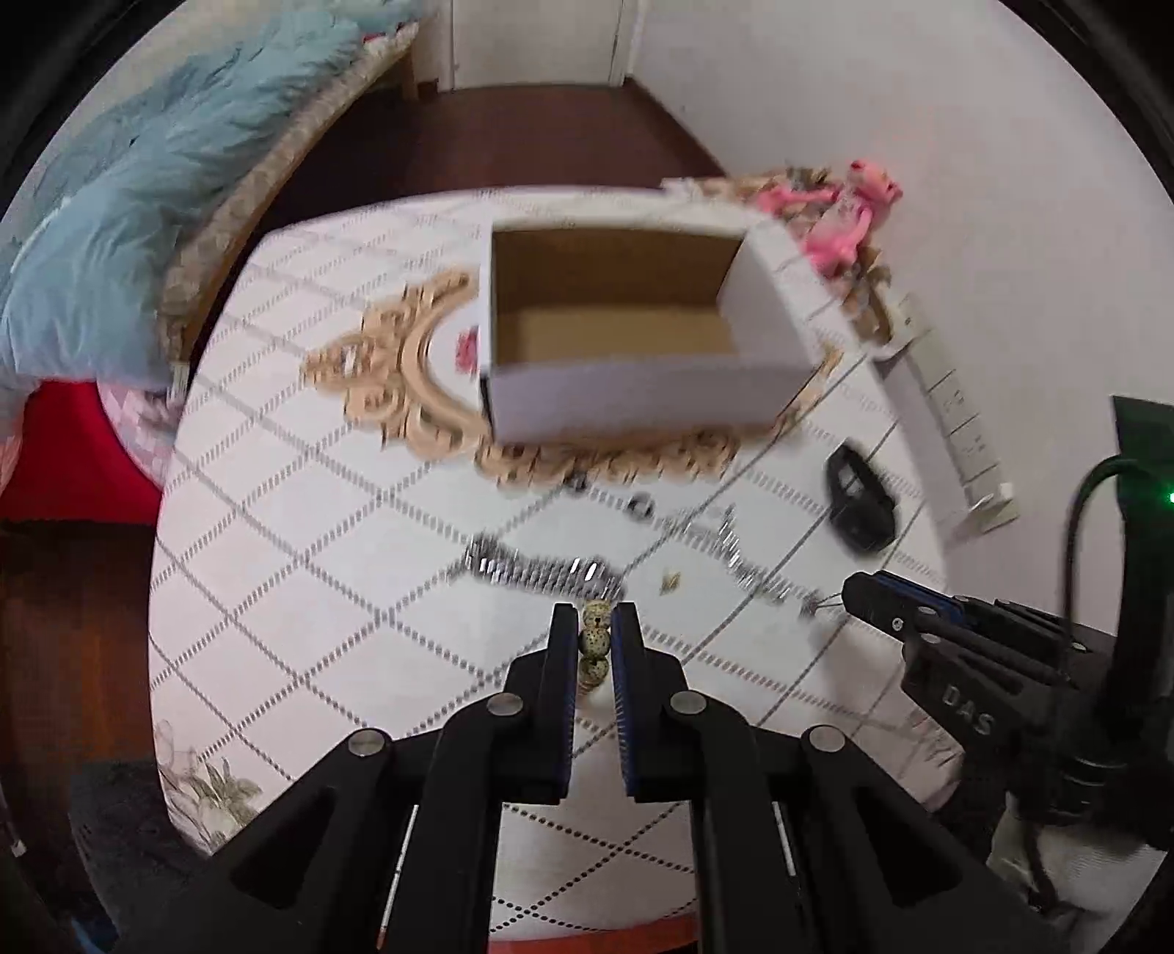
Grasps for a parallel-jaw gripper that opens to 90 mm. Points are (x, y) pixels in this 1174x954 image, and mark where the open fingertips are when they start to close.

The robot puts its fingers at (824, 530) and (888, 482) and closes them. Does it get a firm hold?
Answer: Yes

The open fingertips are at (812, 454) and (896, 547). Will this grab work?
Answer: Yes

